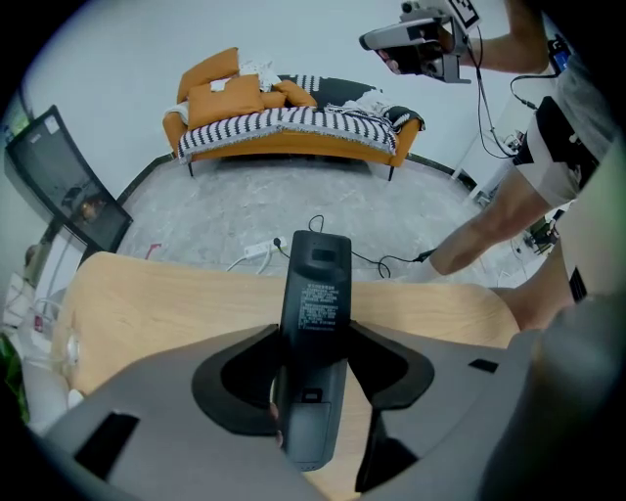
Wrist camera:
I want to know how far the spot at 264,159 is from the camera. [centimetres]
Approx. 111.9 centimetres
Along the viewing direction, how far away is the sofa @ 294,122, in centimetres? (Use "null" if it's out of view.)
Approx. 69.8 centimetres
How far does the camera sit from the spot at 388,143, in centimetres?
Approx. 76.2 centimetres
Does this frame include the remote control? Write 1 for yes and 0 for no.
1
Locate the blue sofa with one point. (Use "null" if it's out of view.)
null
